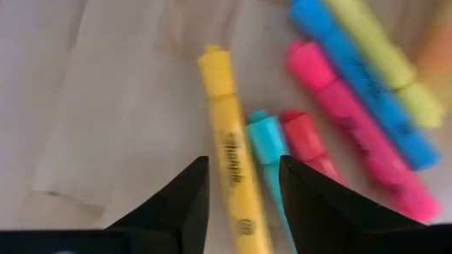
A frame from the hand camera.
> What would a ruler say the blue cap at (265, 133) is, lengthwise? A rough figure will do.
~3 cm
